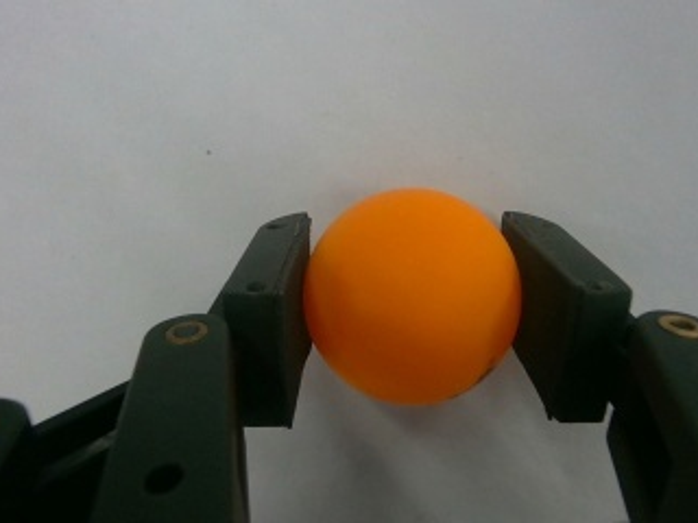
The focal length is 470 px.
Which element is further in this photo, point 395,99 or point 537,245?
point 395,99

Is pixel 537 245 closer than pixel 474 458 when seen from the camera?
Yes

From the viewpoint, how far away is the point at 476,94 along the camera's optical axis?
0.108 m

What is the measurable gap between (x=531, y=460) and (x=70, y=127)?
14.0 centimetres

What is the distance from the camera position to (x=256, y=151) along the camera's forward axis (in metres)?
0.116

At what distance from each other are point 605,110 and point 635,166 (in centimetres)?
1.4

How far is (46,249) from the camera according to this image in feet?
0.410

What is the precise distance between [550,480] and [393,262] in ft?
0.218

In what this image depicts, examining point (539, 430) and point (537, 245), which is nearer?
point (537, 245)

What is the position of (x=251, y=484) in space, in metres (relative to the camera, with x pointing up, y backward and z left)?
(-0.055, -0.117, 0.024)

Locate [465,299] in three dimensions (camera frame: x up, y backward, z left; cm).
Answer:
(-0.7, -8.2, -2.1)

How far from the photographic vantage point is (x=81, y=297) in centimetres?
12.3

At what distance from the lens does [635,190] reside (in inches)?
4.03

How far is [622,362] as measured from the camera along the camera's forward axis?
0.235 feet

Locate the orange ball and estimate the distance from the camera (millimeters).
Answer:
(408, 297), 83 millimeters

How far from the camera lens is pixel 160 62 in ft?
0.394

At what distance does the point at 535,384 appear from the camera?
0.274 feet

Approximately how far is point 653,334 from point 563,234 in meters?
0.026
